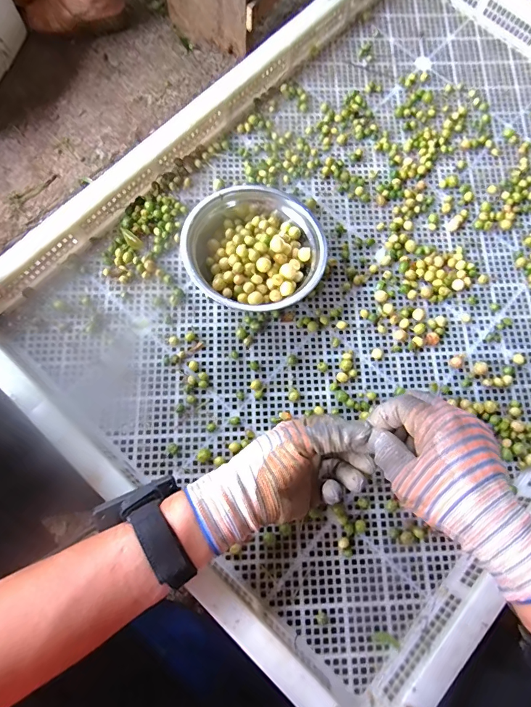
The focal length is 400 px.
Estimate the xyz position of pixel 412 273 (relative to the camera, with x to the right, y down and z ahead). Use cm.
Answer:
(17.5, -9.5, 48.2)

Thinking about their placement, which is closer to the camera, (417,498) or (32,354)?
(417,498)

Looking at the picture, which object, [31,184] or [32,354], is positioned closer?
[32,354]

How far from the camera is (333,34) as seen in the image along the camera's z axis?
563mm

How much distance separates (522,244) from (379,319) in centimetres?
20.5

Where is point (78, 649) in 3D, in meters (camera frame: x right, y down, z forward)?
(-0.124, 0.196, 0.268)

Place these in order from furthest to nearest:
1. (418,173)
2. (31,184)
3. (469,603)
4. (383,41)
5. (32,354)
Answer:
(31,184), (383,41), (418,173), (32,354), (469,603)

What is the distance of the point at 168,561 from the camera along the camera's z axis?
0.928ft

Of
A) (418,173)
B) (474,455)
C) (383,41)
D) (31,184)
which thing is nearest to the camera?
(474,455)

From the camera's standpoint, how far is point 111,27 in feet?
2.965

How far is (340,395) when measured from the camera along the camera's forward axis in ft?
1.444

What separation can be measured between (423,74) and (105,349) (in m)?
0.557

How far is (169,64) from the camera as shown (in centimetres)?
89.1

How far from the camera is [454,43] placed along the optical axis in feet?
1.887

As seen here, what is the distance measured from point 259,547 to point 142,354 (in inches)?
9.27

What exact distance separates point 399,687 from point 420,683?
0.066 feet

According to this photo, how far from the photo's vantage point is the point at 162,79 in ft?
2.871

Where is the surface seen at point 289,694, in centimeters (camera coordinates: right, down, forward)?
(2.0, 28.2, 33.3)

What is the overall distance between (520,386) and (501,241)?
0.181 meters

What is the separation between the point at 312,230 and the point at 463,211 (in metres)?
0.217

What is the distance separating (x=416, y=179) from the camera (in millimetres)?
513

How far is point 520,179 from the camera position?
0.516 metres

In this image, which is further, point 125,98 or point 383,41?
point 125,98
